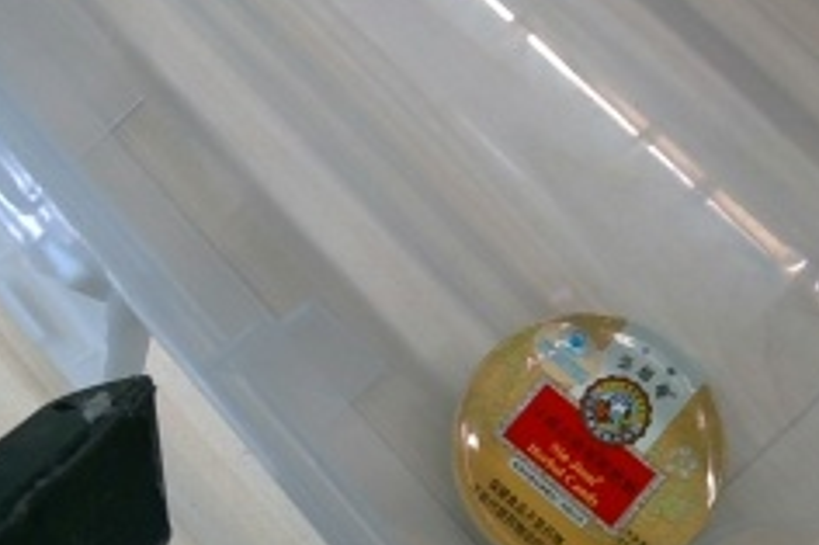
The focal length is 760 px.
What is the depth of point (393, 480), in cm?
22.3
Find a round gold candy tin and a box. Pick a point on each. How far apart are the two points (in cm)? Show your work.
Round gold candy tin: at (588, 459), depth ≈ 19.1 cm
Box: at (321, 161), depth ≈ 23.7 cm
Difference across the image ≈ 11.6 cm
Depth difference = 23.7 - 19.1 = 4.6 cm
Total distance = sqrt(difference across the image^2 + depth difference^2) = sqrt(11.6^2 + 4.6^2) = 12.5 cm
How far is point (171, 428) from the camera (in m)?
0.231
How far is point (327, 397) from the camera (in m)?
0.228
